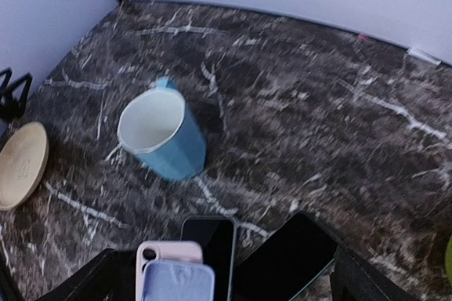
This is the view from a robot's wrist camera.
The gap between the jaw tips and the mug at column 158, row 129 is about 23.8 centimetres.
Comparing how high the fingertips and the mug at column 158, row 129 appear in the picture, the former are lower.
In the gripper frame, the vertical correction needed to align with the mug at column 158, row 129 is 4.6 centimetres down.
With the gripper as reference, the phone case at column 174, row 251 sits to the left.
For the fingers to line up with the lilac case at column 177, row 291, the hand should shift 5.3 centimetres left.
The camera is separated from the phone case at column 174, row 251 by 27.5 centimetres.
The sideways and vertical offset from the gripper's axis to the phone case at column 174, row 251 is 6.0 centimetres left and 15.2 centimetres down.
